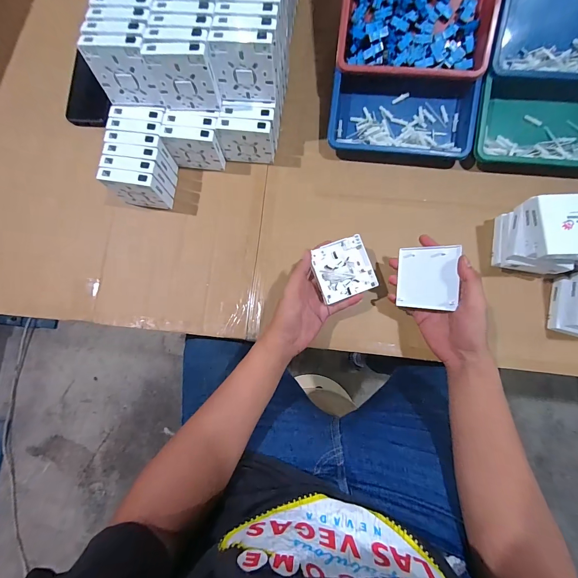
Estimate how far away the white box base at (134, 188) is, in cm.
50.8
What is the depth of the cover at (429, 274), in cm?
42.4
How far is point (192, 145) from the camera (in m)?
0.506
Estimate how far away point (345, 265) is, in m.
0.457
